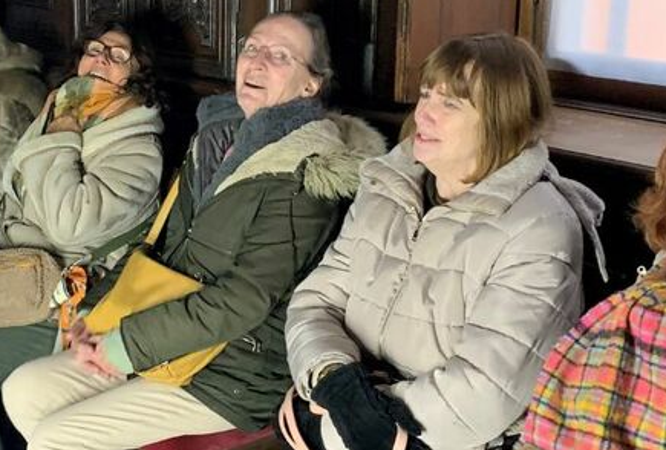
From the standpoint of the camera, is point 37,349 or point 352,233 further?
point 37,349

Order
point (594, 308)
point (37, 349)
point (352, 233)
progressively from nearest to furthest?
1. point (594, 308)
2. point (352, 233)
3. point (37, 349)

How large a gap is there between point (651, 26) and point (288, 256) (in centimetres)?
90

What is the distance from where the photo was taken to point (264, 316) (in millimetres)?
2458

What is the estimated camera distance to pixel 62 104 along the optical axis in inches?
115

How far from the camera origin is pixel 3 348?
2.75 metres

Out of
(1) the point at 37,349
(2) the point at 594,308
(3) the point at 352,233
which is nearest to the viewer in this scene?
(2) the point at 594,308

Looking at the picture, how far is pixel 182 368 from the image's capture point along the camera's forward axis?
2478 mm

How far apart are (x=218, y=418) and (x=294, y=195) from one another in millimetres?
451

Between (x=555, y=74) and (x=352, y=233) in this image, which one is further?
(x=555, y=74)

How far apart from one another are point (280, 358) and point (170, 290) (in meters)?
0.25

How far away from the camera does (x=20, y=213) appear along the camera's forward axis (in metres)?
2.94

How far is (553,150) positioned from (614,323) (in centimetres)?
68

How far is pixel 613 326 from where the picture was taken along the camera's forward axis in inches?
72.3

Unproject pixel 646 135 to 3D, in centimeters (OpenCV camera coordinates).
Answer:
(59, -17, 256)

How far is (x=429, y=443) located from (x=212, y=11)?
4.50 feet

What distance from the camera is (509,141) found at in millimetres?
2181

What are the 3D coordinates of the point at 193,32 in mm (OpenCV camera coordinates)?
(-338, -468, 3154)

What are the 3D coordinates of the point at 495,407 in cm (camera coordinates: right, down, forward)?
(25, 28, 207)

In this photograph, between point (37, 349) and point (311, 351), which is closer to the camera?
point (311, 351)

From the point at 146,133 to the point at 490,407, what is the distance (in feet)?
3.72

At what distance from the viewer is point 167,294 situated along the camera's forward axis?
251 cm

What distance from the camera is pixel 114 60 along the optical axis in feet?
9.52
